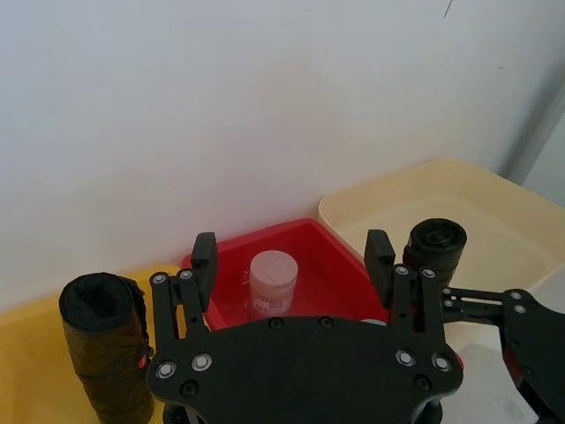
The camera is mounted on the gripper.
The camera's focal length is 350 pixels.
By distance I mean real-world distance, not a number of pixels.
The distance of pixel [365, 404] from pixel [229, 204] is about 32.4 centimeters.
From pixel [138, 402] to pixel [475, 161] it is 78.5 centimeters.
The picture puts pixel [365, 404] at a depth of 8.9 centimeters.
